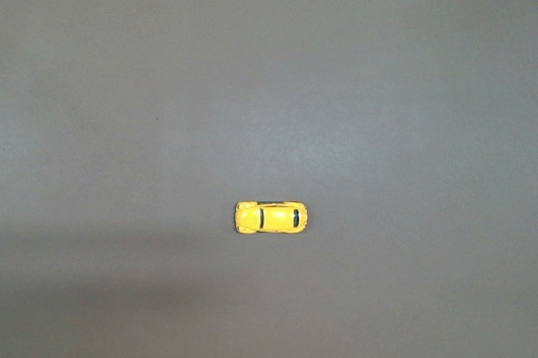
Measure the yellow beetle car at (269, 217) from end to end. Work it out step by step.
Physical span ~ 10.3 cm
Edge pixels: (235, 217), (307, 217)
Span in the image = 307 - 235 = 72 px
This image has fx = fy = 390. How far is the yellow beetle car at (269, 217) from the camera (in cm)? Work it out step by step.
Depth = focal length * physical span / span in the image = 390 * 10.3 / 72 = 55.8 cm
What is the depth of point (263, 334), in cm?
61.8
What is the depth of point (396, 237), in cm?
59.2
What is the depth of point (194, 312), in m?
0.619
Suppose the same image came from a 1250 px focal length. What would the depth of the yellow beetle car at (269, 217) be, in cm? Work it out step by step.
Depth = focal length * physical span / span in the image = 1250 * 10.3 / 72 = 178.8 cm
